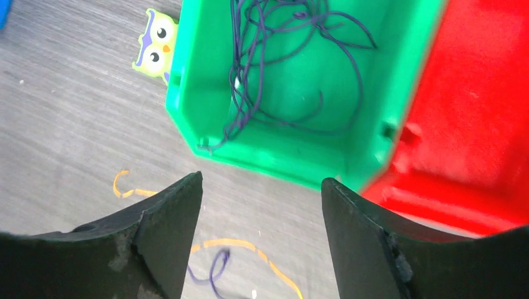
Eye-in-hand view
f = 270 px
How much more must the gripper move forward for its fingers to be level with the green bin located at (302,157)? around 30 millimetres
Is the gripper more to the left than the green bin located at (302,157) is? yes
